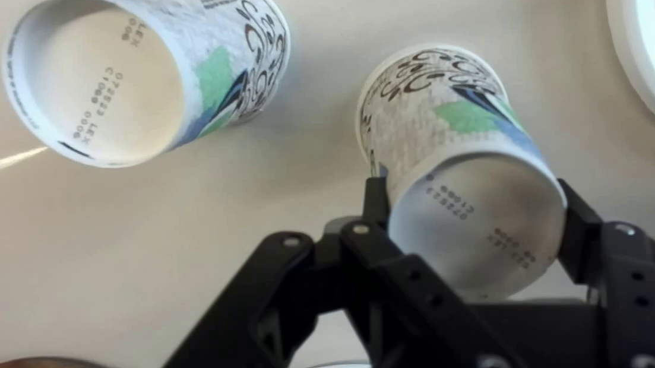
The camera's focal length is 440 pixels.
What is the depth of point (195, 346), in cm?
8.1
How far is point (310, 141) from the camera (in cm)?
27.5
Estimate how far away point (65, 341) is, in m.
0.326
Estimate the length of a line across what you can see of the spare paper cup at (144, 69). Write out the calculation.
True span ≈ 13.3 cm
Endpoints: (9, 100), (290, 37)
Span in the image = √((290 - 9)² + (100 - 37)²) = 288 px
